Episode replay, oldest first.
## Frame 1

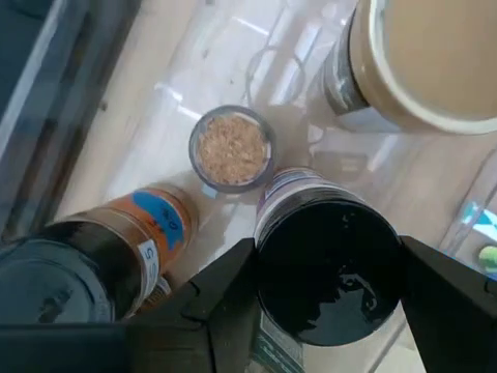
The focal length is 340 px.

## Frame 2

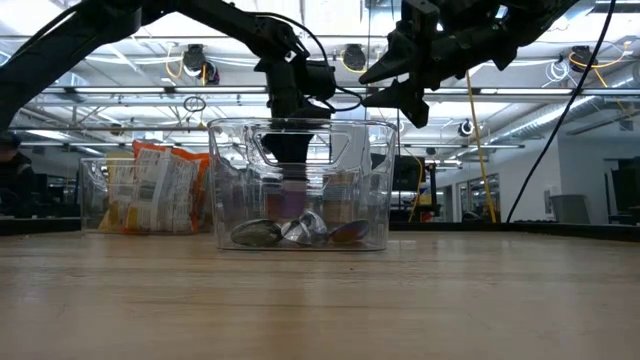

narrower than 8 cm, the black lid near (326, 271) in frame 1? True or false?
true
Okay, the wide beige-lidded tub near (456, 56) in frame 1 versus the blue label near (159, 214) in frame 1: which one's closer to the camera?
the wide beige-lidded tub
